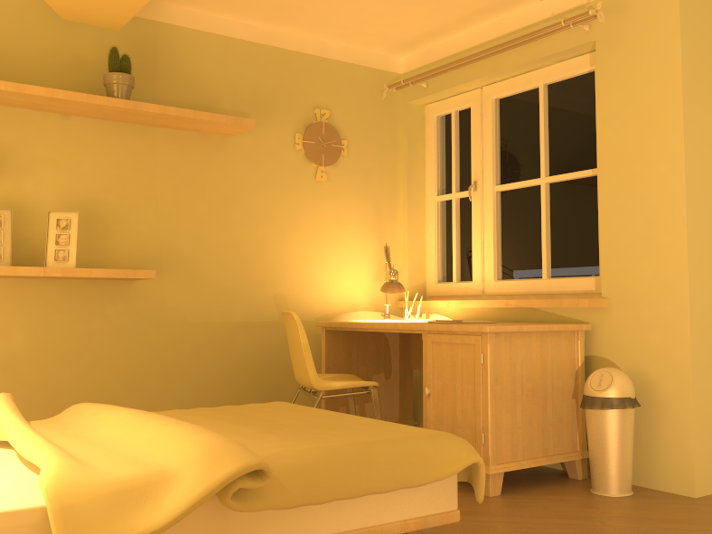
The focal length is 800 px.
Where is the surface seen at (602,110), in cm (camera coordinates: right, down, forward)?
(119, -75, 380)

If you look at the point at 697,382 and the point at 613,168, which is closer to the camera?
the point at 697,382

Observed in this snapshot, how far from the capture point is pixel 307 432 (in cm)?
242

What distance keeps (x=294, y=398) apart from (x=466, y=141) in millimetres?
1852

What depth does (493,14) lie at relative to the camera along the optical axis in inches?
170

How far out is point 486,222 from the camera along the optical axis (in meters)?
4.62

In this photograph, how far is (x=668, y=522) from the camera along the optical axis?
2982mm

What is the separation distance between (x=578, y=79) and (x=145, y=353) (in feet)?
8.65

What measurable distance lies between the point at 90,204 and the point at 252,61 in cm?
124

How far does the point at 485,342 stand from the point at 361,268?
155cm

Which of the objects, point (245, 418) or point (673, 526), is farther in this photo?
point (673, 526)

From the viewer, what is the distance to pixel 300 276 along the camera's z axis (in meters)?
4.63

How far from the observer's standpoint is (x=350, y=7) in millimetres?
4252

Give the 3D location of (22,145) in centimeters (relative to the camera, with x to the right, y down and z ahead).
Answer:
(-157, -58, 380)

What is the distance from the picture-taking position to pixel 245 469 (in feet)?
6.02

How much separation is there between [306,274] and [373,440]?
2.48 metres

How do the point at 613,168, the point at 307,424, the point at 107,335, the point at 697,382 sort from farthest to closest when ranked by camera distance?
the point at 107,335 > the point at 613,168 > the point at 697,382 > the point at 307,424

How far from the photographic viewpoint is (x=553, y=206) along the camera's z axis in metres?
4.24

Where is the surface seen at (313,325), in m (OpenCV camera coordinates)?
(-0.24, 0.34, 4.67)

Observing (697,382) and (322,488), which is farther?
(697,382)

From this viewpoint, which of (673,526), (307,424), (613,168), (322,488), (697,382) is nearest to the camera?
(322,488)

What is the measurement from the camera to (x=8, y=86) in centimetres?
349

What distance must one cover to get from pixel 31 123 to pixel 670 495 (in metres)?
3.35
